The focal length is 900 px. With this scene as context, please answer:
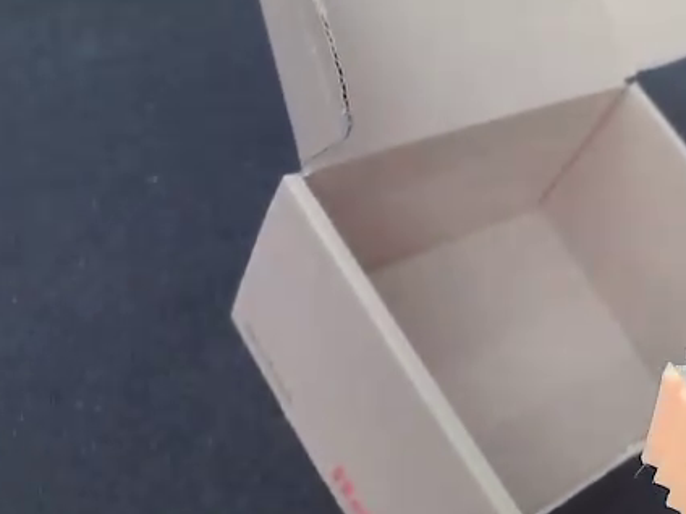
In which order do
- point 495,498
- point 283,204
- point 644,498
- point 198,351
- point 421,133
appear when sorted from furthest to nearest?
point 644,498, point 198,351, point 421,133, point 283,204, point 495,498

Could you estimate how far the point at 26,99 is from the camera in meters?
0.366

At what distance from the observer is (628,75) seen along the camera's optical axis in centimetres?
35.2

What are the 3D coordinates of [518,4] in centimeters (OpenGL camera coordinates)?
(6.7, 9.6, -32.2)

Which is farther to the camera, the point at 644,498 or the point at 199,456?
the point at 644,498

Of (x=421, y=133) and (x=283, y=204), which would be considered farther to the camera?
(x=421, y=133)

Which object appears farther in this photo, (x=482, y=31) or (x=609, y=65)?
(x=609, y=65)

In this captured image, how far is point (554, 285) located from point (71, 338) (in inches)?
8.45

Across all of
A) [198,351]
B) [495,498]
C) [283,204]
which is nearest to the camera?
[495,498]

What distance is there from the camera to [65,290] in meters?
0.323

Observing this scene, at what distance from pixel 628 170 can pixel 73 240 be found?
0.767ft

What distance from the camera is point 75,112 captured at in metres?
0.371

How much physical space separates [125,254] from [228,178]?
2.40 inches

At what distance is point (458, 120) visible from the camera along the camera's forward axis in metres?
0.304

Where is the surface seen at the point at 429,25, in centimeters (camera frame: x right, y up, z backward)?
(3.0, 8.0, -29.9)

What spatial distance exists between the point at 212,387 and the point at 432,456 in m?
0.105

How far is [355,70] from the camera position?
0.927 ft

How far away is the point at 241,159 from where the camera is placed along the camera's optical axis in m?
0.385

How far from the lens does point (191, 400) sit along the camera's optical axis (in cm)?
31.7

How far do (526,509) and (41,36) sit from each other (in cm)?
30.1

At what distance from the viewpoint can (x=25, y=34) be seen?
386mm

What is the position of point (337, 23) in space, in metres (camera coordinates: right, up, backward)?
(-0.002, 0.075, -0.279)

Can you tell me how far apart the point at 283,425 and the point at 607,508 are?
0.141m
